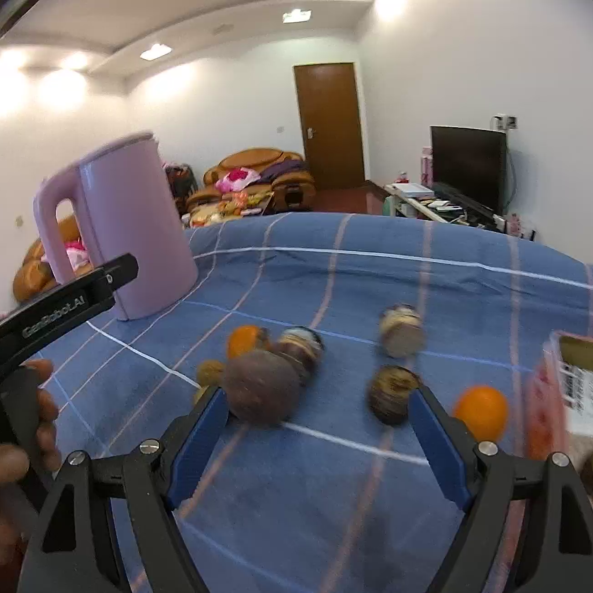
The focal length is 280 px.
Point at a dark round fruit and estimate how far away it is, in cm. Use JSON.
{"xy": [261, 386], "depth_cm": 15.1}
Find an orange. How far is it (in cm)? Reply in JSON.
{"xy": [481, 406], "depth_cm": 13.3}
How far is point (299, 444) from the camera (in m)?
0.160
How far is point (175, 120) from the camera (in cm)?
304.5
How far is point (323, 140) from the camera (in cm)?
355.9
